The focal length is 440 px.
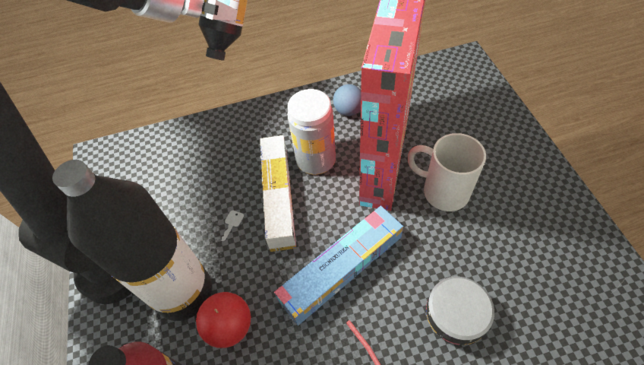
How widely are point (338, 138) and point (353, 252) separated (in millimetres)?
245

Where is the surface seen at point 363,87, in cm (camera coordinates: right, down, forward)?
(4.6, -10.6, 49.4)

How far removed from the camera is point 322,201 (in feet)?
2.374

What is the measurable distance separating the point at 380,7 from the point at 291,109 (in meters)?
0.197

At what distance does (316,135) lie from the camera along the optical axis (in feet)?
2.172

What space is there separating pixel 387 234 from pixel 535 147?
324mm

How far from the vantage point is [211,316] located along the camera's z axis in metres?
0.565

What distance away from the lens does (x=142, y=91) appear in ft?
6.505

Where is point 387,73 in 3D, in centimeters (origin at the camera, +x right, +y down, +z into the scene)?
(7.0, -11.6, 46.8)

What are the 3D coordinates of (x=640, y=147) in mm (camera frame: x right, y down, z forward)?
(1194, -130, 1653)

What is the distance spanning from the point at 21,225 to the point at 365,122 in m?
0.440

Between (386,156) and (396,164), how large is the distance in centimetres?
2.2

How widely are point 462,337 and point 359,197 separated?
0.249 metres

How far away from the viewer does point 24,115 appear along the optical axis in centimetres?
194.8

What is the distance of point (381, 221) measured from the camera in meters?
0.654

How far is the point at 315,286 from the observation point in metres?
0.606

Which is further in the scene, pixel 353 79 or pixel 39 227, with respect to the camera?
pixel 353 79

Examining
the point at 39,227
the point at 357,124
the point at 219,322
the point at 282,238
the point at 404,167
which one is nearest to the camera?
the point at 39,227

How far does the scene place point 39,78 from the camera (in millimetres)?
2073

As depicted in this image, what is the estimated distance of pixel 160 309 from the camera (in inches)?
23.02

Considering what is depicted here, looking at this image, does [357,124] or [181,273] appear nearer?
[181,273]

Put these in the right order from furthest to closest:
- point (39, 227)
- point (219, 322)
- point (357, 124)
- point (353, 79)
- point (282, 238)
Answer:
point (353, 79), point (357, 124), point (282, 238), point (219, 322), point (39, 227)
